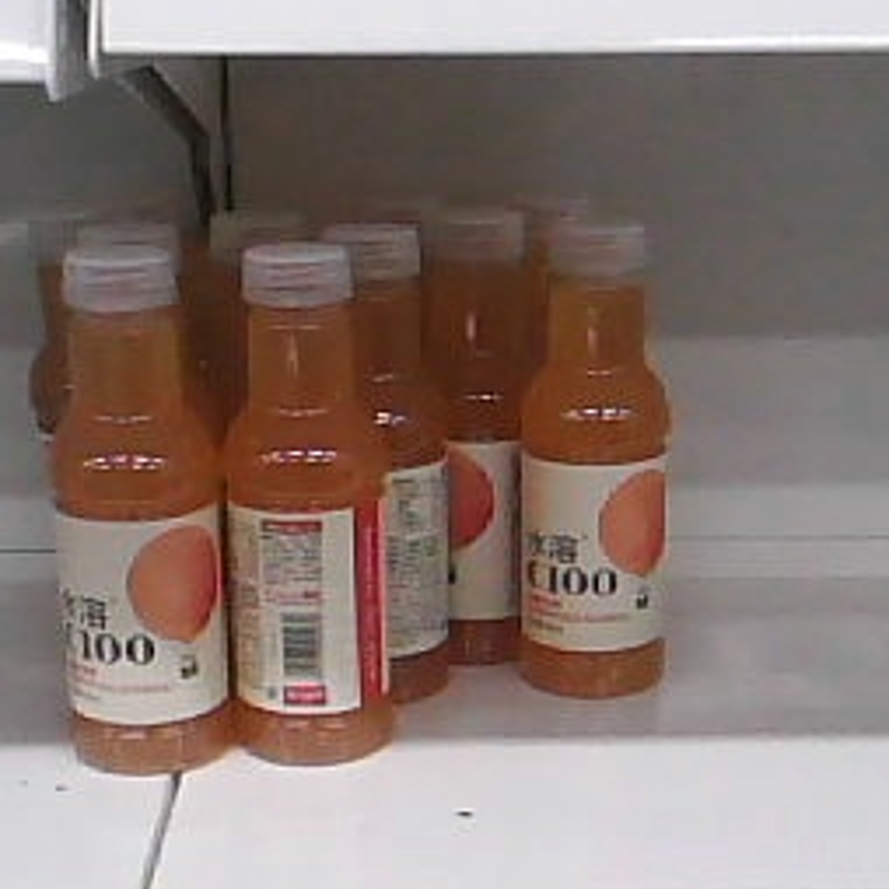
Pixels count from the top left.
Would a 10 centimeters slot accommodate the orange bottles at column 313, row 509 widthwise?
yes
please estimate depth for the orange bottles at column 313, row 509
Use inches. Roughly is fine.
25
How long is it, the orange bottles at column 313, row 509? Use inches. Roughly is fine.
8
